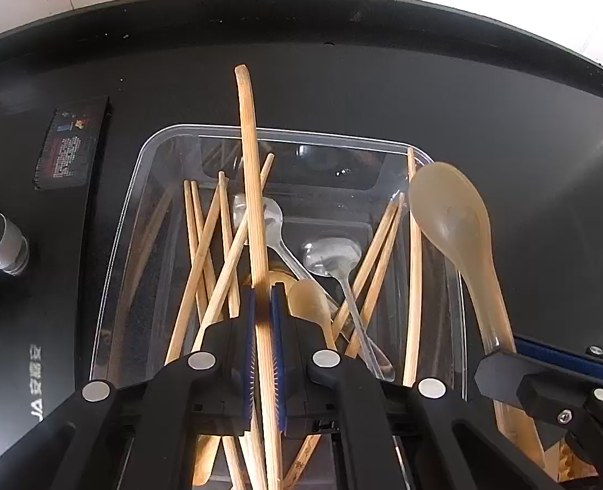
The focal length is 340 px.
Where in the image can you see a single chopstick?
(249, 162)

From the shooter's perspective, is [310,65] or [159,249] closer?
[159,249]

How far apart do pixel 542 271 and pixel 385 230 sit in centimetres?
17.9

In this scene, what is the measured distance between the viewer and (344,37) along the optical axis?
0.357 meters

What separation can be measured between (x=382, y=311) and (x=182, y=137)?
0.182m

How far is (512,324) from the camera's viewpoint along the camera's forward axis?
0.238 meters

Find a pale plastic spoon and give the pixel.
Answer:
(455, 217)

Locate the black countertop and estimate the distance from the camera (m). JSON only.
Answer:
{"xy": [450, 118], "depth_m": 0.322}

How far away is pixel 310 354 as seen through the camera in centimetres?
9.0

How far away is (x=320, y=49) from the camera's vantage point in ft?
1.113

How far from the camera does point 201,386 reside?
0.075m

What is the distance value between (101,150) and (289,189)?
0.554ft

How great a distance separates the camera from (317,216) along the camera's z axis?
0.250 meters

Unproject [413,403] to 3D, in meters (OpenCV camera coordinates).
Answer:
(0.028, 0.039, 0.073)

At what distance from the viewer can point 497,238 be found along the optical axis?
0.881 feet

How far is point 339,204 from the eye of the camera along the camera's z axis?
256 millimetres

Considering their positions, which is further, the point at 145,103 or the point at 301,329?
the point at 145,103

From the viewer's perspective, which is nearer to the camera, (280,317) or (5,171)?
(280,317)

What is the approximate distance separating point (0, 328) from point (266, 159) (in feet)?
0.801

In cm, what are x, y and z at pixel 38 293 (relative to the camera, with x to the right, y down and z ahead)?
(-19.0, 4.1, 19.2)

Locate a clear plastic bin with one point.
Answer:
(126, 239)

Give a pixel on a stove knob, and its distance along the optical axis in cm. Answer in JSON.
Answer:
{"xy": [2, 245], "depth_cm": 16.7}
